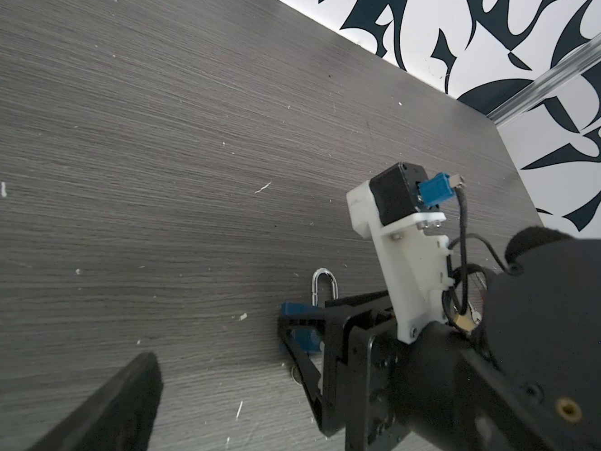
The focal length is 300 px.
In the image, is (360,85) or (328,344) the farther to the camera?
(360,85)

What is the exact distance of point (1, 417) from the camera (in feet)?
0.540

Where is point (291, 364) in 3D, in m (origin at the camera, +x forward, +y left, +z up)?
(0.252, 0.007, -0.102)

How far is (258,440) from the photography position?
22.1 cm

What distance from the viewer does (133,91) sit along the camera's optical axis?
0.879ft

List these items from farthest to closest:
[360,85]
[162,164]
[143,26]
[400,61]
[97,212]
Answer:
[400,61], [360,85], [143,26], [162,164], [97,212]

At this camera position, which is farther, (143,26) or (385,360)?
(143,26)

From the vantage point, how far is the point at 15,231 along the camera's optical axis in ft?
0.629

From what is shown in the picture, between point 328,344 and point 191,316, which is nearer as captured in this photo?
point 328,344

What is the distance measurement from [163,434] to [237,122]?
253mm

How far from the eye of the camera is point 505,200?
0.610m

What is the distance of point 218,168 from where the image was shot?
0.285 m

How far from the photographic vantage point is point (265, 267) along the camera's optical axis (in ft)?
0.894

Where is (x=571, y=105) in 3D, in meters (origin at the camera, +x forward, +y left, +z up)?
(0.685, -0.637, 0.264)

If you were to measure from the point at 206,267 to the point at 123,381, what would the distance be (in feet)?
0.544

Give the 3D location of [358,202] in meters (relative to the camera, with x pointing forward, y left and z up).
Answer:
(0.196, -0.038, 0.015)

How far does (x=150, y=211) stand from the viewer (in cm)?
23.8

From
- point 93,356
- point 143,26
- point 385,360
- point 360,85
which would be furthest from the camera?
point 360,85

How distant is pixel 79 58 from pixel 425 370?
1.113 ft

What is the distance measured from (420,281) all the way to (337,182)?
0.203 m

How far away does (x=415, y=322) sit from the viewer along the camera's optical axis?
17.0 centimetres

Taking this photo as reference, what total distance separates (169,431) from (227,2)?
17.47 inches

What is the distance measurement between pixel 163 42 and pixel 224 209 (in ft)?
0.612
